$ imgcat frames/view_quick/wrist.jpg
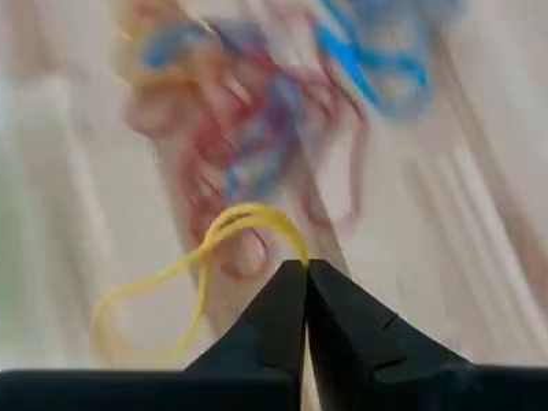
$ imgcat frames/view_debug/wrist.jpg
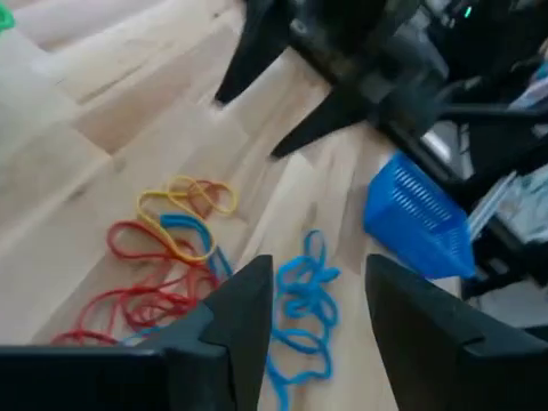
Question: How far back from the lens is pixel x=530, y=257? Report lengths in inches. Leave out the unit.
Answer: 28.2

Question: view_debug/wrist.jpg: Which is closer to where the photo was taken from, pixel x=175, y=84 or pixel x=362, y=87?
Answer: pixel x=362, y=87

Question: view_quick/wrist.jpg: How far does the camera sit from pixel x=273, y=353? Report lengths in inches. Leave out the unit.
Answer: 2.5

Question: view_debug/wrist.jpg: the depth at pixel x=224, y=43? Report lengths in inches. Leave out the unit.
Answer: 18.5

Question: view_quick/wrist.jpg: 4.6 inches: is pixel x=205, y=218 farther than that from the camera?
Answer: yes

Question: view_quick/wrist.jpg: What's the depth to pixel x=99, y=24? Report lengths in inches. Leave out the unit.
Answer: 11.4

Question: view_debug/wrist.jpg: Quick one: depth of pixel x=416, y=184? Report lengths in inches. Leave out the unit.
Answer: 19.8

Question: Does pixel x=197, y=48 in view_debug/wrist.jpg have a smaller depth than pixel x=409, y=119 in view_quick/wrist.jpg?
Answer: no

